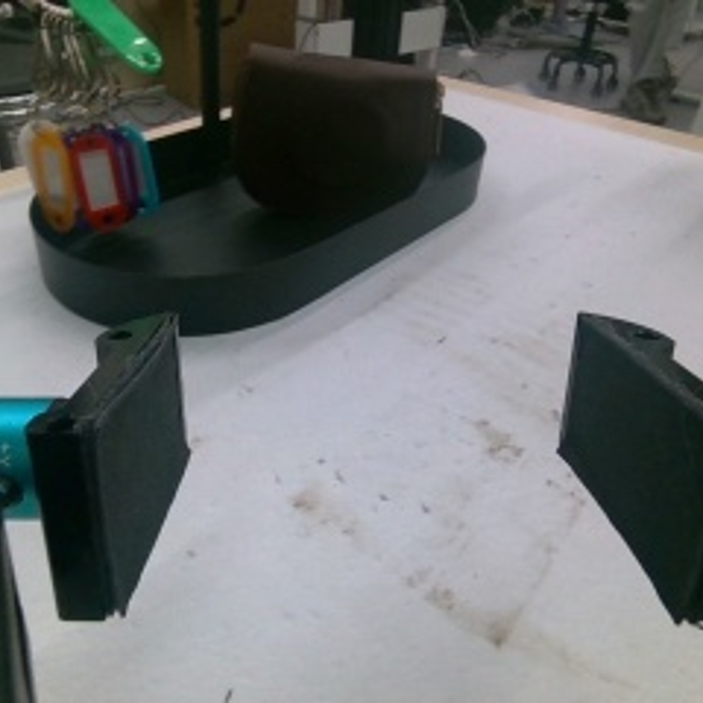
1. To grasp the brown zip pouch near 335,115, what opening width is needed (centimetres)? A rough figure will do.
11 cm.
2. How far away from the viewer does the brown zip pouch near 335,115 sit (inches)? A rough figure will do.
13 in.
